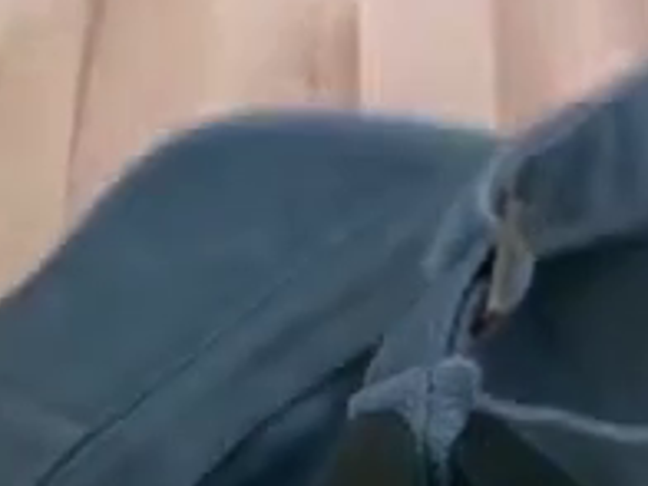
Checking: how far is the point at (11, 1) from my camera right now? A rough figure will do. Somewhere near 15 inches.
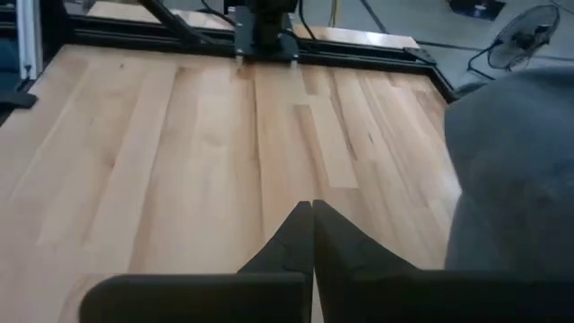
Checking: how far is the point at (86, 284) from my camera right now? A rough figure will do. Somewhere near 11 inches.
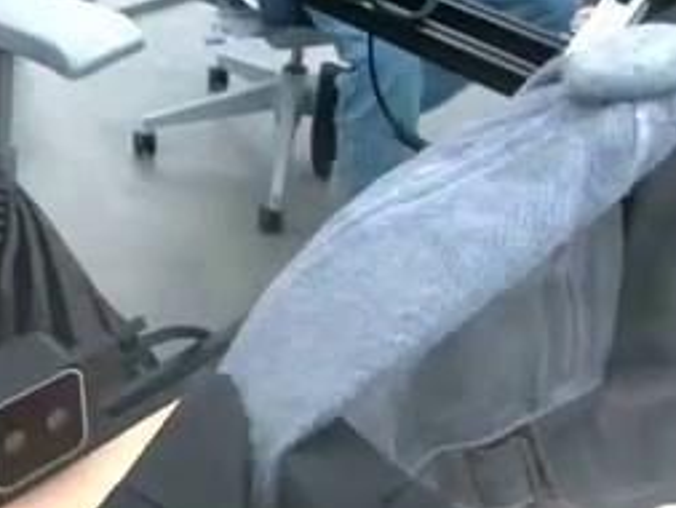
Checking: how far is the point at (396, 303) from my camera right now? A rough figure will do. Somewhere near 4 inches.
